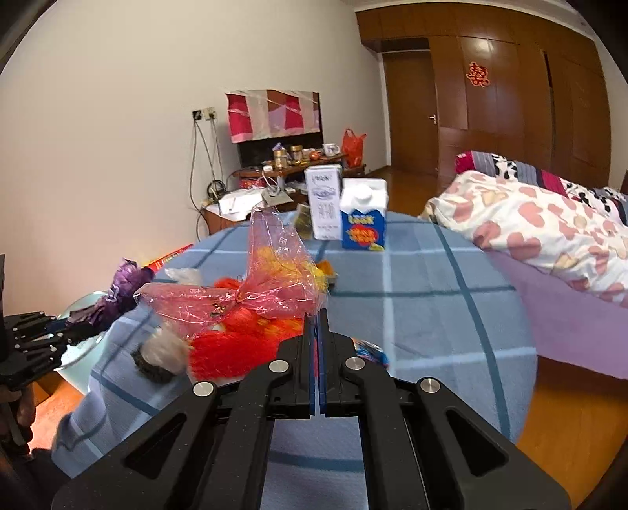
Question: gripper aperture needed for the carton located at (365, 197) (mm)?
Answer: 71

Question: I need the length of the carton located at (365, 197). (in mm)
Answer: 117

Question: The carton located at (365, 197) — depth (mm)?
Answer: 353

